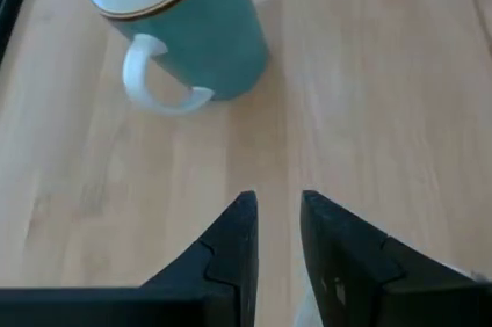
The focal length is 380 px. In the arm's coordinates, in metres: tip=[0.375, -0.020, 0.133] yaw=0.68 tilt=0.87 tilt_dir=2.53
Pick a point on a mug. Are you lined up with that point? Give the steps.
Mug: at (175, 11)
Where the gripper would land if lowered straight down: (332, 269)
Gap right in the image ≈ -0.059 m
Gap up in the image ≈ 0.125 m
Image right, in the arm's axes = (cos(yaw), sin(yaw)) = (cos(0.68), sin(0.68)) = (0.778, 0.629)
Image up, in the arm's axes = (-sin(yaw), cos(yaw)) = (-0.629, 0.778)
Move = gap right · image right + gap up · image up = -0.059 · (0.778, 0.629) + 0.125 · (-0.629, 0.778) = (-0.125, 0.060) m
Target = tip + move = (0.375, -0.020) + (-0.125, 0.060) = (0.250, 0.040) m
Length of the move = √((-0.125)² + 0.060²) = 0.139 m
Lined up (within 0.02 m)? 0.139 ≥ 0.02, so no
